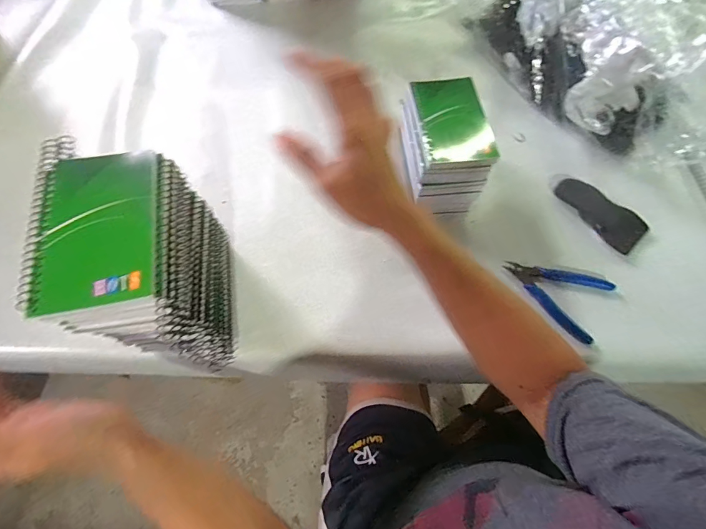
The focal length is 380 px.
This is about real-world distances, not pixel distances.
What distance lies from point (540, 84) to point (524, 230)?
0.221 meters

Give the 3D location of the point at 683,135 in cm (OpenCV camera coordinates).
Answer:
(41.4, -16.2, 48.4)

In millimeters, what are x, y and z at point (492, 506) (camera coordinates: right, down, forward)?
(112, 194, 309)

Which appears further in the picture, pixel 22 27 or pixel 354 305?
pixel 22 27

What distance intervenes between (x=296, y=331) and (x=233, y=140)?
299 mm

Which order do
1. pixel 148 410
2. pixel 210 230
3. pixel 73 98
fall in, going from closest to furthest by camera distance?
1. pixel 210 230
2. pixel 73 98
3. pixel 148 410

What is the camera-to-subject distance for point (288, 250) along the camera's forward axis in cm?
48.5

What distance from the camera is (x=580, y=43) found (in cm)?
48.0

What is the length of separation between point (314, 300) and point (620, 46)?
46.2cm

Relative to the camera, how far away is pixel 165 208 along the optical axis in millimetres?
301

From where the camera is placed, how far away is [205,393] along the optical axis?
1.123 metres

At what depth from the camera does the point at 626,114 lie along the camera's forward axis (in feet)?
1.679

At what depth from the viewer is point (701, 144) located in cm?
48.6

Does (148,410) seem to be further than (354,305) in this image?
Yes

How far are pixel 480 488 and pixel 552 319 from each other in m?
0.210

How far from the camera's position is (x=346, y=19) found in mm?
727

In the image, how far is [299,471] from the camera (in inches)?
42.53

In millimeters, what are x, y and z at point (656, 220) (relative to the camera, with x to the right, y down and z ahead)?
(393, -57, 500)

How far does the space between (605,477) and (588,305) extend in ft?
0.805

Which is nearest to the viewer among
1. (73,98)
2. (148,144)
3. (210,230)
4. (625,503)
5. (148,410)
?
(625,503)

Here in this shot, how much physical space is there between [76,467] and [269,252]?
11.23 inches

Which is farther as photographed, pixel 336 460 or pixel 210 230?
pixel 336 460

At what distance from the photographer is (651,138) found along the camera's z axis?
47.5cm
